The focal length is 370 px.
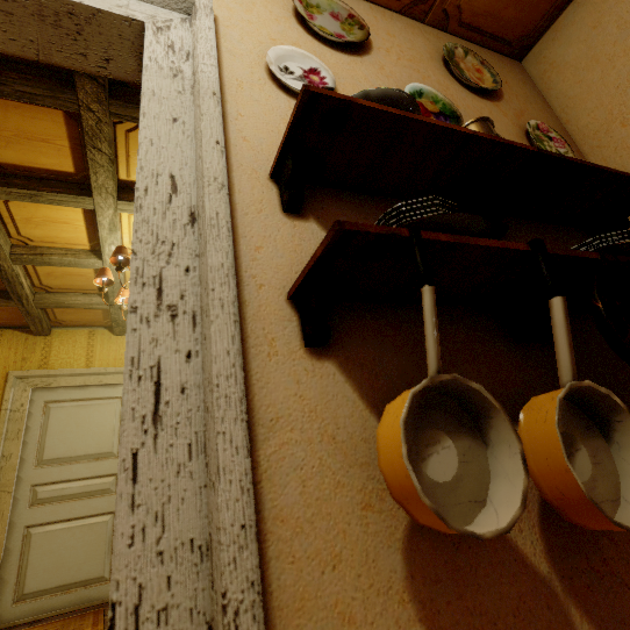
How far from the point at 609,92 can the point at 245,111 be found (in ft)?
6.48

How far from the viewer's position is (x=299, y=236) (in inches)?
39.2

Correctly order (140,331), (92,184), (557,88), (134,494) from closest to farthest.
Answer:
(134,494) < (140,331) < (557,88) < (92,184)

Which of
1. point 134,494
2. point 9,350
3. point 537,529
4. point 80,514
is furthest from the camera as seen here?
point 9,350

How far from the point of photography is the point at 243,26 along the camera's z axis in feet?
4.41

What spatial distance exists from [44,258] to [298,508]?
3.48 metres

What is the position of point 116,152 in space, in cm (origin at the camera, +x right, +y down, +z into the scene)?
(-136, -111, 245)

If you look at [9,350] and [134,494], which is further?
[9,350]

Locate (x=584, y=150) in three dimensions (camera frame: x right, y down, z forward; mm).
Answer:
(1466, -903, 2032)

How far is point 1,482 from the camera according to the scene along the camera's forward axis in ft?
12.3

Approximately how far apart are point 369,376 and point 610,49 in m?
2.31

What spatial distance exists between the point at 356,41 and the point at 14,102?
77.5 inches

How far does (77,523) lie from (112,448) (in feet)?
2.48

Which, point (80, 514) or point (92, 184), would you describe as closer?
point (92, 184)

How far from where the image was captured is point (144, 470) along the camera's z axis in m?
0.63

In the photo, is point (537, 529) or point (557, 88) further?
point (557, 88)

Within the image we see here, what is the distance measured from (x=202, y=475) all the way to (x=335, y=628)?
334mm

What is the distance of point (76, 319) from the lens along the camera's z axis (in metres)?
4.45

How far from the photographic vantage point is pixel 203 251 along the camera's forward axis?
813mm

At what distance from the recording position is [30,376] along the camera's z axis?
4.19 metres

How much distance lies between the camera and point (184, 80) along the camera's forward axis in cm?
108

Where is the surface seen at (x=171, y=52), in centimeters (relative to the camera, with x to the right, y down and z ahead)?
(-45, -82, 111)

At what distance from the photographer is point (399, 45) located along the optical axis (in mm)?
1783
